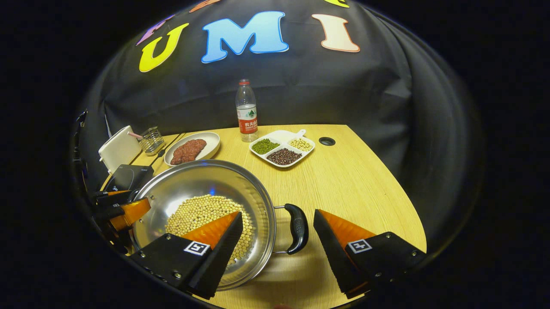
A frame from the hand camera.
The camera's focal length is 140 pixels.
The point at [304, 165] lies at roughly 338 mm from the camera.
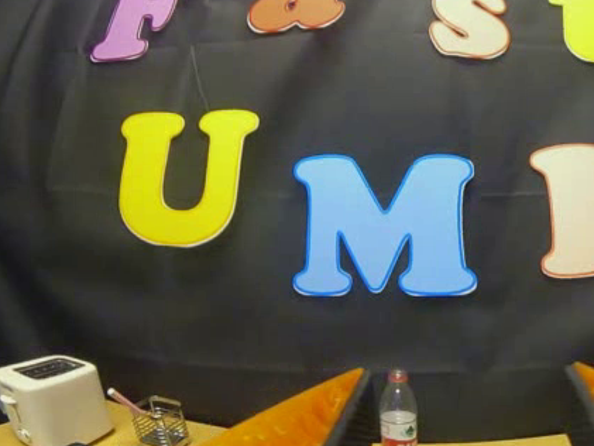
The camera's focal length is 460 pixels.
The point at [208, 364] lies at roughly 917 mm from the camera.
